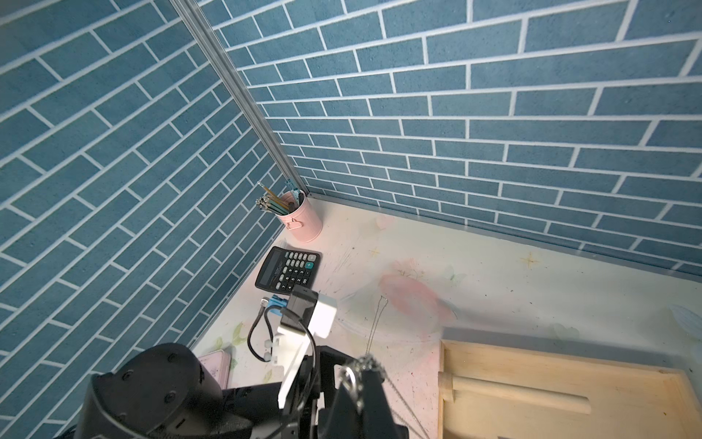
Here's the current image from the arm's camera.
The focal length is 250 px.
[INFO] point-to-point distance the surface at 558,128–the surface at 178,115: 28.7 inches
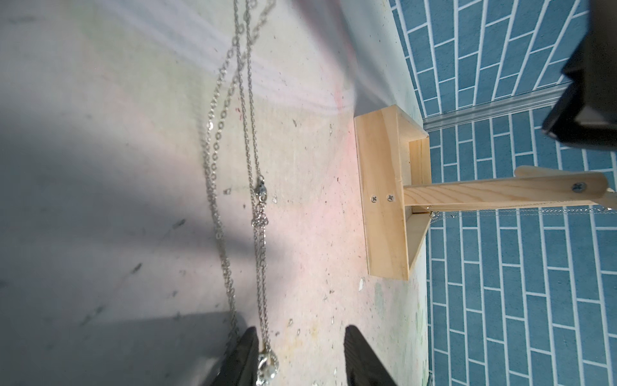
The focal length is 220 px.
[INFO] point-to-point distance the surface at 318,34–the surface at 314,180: 4.0 inches
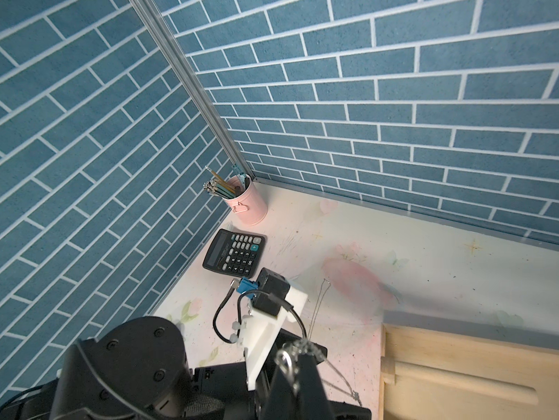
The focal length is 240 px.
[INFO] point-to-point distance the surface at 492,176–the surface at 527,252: 6.3 inches
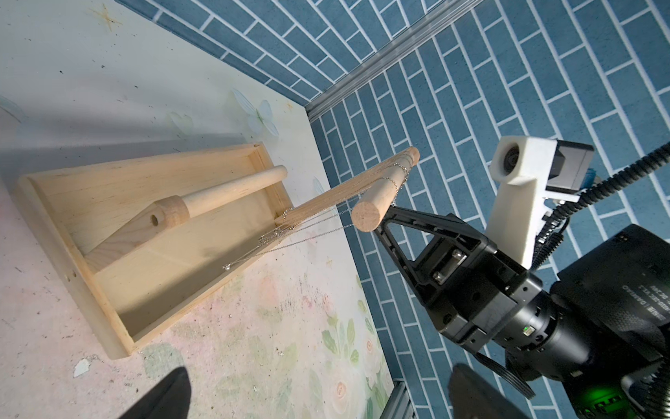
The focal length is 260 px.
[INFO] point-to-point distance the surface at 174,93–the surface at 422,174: 20.4 inches
